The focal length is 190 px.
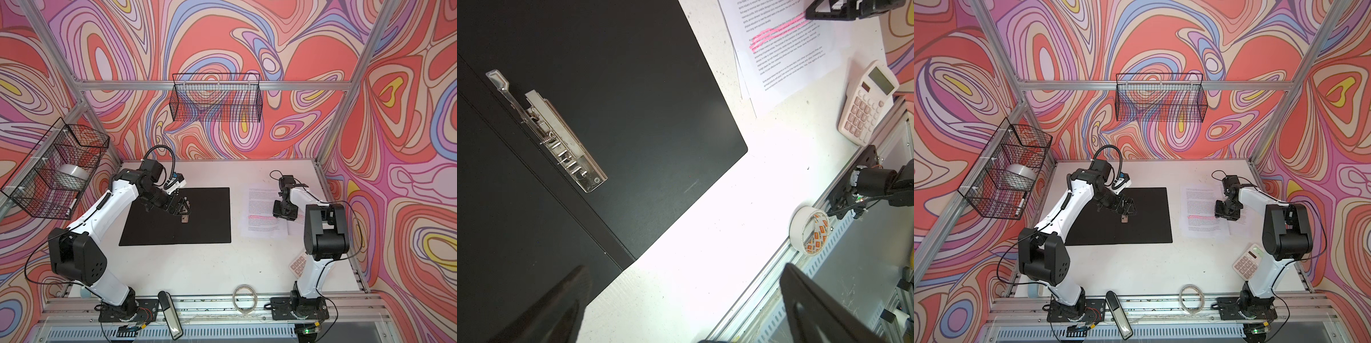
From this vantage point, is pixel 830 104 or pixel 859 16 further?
pixel 830 104

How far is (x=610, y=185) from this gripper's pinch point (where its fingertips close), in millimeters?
168

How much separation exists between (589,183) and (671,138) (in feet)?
0.378

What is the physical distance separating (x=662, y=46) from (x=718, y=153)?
15.7cm

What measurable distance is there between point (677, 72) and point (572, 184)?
0.611 ft

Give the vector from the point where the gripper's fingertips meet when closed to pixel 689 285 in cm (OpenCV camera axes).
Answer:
(0.8, 11.6, 20.5)

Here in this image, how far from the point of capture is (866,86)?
41.4cm

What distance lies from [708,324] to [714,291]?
0.053 metres

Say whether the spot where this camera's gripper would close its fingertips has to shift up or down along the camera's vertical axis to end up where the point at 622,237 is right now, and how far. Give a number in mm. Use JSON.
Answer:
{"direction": "down", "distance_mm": 29}

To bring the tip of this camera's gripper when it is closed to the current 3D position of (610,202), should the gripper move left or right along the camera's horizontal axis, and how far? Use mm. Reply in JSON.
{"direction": "left", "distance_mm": 90}

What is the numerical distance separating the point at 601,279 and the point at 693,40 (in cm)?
31.8

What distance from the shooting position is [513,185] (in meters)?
0.193

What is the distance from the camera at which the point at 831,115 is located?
411 mm

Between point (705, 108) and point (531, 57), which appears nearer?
point (531, 57)

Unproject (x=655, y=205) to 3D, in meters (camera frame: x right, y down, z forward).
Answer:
(-0.041, 0.044, 0.261)

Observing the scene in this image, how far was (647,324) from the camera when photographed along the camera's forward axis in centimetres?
27.5

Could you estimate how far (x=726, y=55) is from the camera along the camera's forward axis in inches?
11.31

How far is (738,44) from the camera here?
0.966 feet

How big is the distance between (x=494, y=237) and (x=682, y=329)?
0.274 m

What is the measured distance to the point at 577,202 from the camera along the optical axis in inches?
8.64

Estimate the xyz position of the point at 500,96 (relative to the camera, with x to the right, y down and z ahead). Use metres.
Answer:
(-0.181, -0.068, 0.182)

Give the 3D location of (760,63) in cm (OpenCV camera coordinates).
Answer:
(12.3, -16.7, 31.6)

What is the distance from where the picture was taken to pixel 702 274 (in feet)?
1.010

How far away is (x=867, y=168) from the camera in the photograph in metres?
0.438

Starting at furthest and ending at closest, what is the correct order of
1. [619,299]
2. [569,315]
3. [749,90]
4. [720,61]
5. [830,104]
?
[830,104] → [749,90] → [720,61] → [619,299] → [569,315]

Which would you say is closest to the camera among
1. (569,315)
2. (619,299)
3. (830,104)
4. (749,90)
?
(569,315)
